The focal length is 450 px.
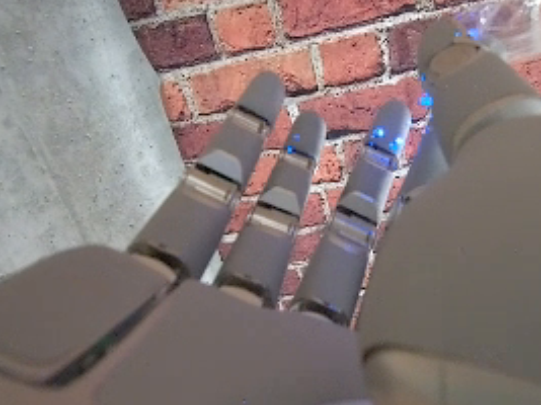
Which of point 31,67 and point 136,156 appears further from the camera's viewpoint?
point 136,156

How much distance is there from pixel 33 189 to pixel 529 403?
2.188 ft

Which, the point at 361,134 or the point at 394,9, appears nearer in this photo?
the point at 394,9

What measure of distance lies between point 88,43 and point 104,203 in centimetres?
22.7

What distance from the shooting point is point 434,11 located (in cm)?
55.3

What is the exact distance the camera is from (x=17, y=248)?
601mm

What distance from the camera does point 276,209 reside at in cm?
13.3

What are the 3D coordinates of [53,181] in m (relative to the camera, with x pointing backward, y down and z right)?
(-0.660, -0.026, -0.277)

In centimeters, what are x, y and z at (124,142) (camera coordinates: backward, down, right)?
(-79.3, -9.0, -22.8)

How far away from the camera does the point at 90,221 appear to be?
0.707 metres

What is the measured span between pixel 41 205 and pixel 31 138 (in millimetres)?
79

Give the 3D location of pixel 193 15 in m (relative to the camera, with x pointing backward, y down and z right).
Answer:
(-0.654, -0.239, -0.099)

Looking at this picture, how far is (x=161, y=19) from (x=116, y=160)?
0.725 feet

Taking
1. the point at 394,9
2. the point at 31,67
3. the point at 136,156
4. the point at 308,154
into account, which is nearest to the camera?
the point at 308,154

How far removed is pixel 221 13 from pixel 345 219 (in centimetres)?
57.0

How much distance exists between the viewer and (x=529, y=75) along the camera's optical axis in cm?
54.9

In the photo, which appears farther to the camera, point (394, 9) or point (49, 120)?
point (49, 120)

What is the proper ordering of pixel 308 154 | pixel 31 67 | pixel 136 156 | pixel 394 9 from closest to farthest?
1. pixel 308 154
2. pixel 394 9
3. pixel 31 67
4. pixel 136 156

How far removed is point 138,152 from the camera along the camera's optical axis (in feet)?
2.686

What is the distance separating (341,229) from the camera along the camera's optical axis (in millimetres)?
129

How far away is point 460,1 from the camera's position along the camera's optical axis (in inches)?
21.17

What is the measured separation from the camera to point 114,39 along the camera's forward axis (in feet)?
2.624

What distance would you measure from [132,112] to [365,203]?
743 millimetres
